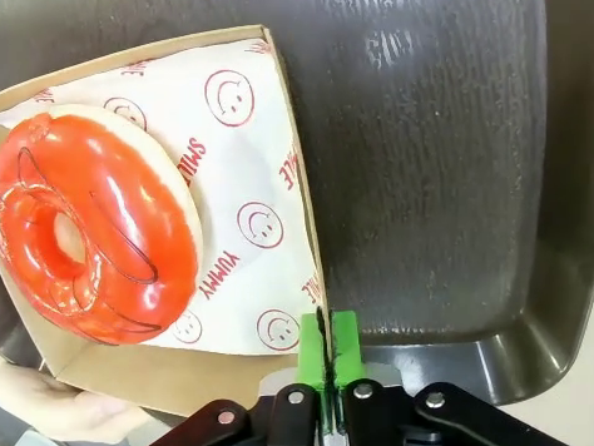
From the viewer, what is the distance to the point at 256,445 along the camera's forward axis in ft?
0.311

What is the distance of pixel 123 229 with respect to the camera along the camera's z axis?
0.133 meters

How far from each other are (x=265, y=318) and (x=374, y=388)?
0.075 metres

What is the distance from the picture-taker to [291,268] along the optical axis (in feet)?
0.527

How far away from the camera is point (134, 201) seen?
0.131m

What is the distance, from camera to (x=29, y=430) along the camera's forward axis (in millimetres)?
2353

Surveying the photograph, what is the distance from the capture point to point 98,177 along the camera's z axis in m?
0.131

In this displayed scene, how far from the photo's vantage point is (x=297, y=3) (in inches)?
6.73

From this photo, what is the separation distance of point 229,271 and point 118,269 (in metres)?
0.044

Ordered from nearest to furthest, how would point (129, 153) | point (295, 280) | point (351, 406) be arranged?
point (351, 406), point (129, 153), point (295, 280)

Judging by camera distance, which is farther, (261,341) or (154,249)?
(261,341)

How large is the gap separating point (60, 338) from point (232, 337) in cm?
10.6

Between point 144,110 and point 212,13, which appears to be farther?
point 212,13

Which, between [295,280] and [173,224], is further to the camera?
[295,280]

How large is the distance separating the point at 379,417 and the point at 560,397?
1.627 feet

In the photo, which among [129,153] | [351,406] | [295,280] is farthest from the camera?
[295,280]

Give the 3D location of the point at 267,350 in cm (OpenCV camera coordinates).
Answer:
(-1.2, 5.2, 18.1)

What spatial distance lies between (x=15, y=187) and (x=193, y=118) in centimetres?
7.4

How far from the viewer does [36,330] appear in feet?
0.671

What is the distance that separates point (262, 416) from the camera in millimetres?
102

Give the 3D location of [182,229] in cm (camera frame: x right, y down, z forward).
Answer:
(-3.5, 0.2, 13.7)

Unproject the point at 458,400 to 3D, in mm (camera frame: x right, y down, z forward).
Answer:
(38, 42, 98)

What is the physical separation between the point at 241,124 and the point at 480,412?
4.29 inches
